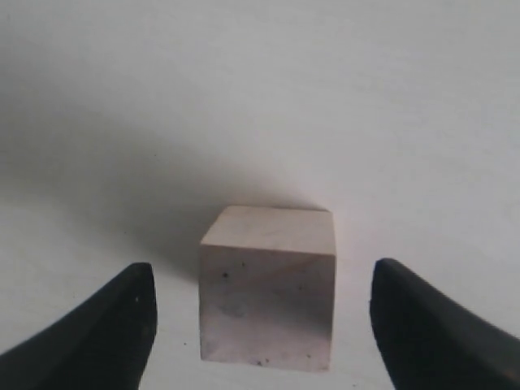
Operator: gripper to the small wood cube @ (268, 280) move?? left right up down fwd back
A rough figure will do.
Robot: 1 mm right, 6 mm up and 3 mm back.
